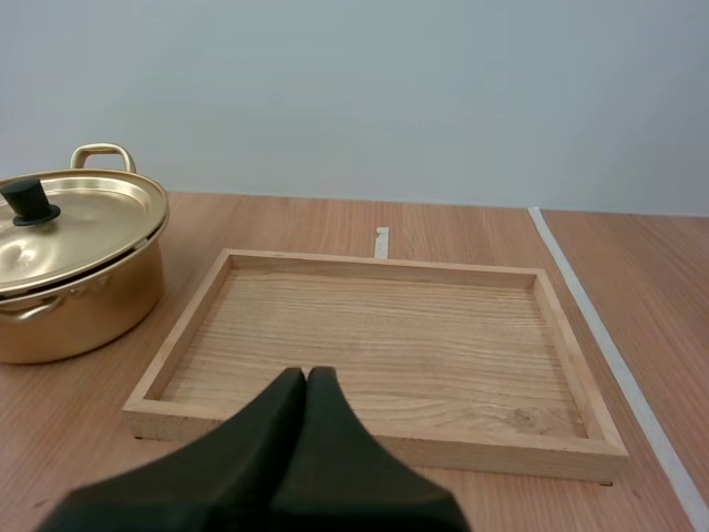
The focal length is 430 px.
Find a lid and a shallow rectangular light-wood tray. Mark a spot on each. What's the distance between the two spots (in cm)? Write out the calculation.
Lid: pixel (92, 216), depth: about 29.5 cm
Shallow rectangular light-wood tray: pixel (459, 360), depth: about 27.8 cm
Gap across the image: about 26.7 cm
Depth gap = 29.5 - 27.8 = 1.7 cm
Total distance = sqrt(gap across the image^2 + depth gap^2) = sqrt(26.7^2 + 1.7^2) = 26.8 cm
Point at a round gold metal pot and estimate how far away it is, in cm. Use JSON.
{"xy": [62, 318], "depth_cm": 25.6}
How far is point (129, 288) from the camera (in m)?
0.283
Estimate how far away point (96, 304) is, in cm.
26.7
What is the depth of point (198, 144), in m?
0.456
